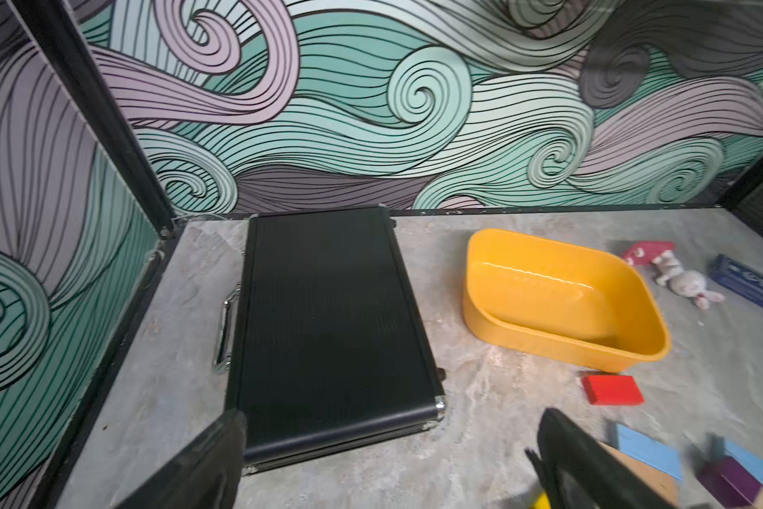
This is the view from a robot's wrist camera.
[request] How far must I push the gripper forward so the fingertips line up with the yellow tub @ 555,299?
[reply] 0.309 m
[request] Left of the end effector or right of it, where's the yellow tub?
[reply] right
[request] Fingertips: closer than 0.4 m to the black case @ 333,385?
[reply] yes
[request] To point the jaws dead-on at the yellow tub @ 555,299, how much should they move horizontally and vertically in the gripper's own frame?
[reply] 0.252 m right / 0.178 m down
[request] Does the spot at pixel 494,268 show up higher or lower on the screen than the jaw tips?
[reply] higher
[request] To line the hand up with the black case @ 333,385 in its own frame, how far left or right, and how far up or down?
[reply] 0.055 m left / 0.149 m down
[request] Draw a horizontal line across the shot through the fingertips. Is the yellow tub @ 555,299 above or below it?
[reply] above
